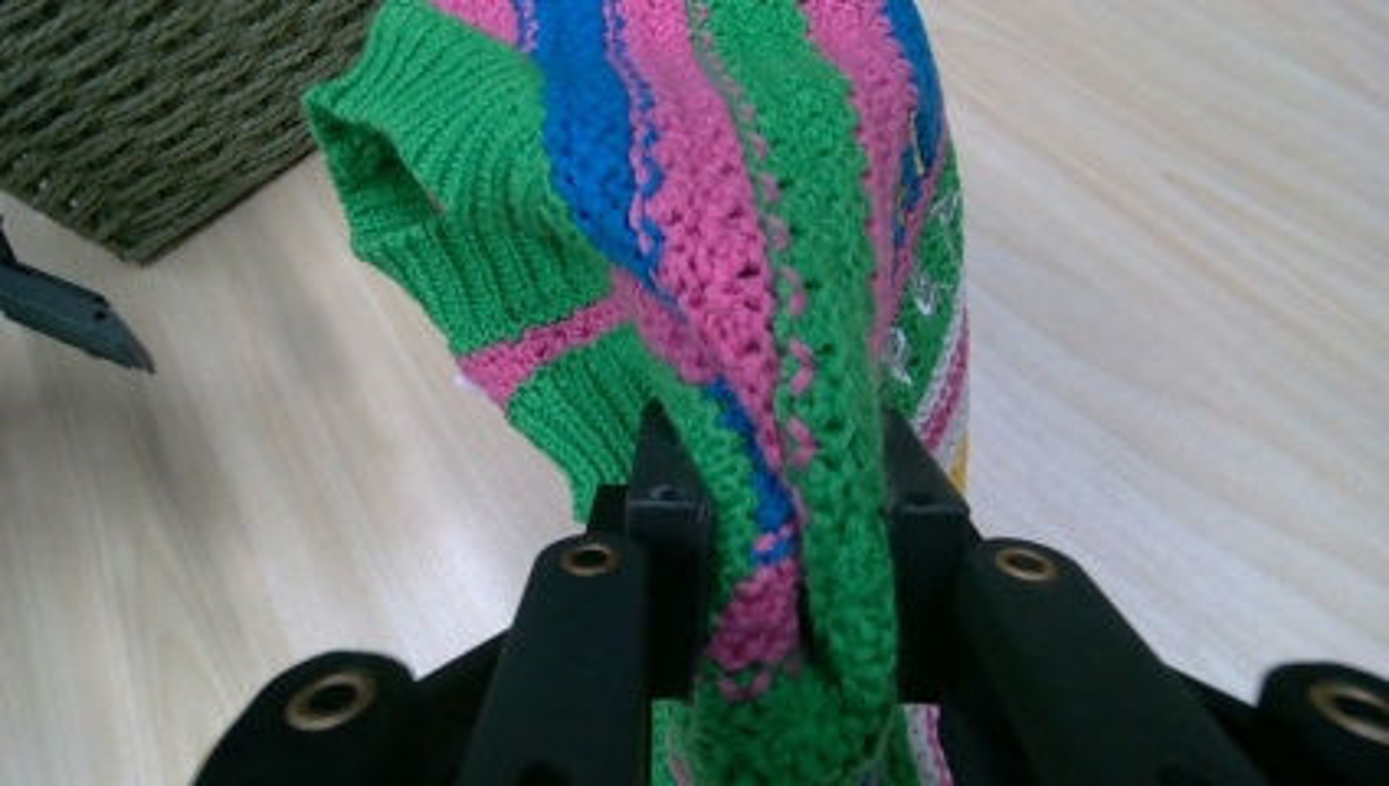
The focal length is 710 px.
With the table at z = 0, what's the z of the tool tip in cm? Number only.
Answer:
10.6
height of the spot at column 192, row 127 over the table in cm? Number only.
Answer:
3.7
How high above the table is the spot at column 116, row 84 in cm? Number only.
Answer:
6.4
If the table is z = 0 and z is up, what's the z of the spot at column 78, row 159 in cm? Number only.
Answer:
5.1
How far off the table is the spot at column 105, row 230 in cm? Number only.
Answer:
2.4
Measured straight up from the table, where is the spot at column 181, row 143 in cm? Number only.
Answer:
3.6
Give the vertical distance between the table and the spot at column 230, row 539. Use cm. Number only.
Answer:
0.0
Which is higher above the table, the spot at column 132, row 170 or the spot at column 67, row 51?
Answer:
spot at column 67, row 51
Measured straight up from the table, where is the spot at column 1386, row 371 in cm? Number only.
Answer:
0.0
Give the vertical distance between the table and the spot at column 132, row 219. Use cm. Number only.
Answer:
2.1
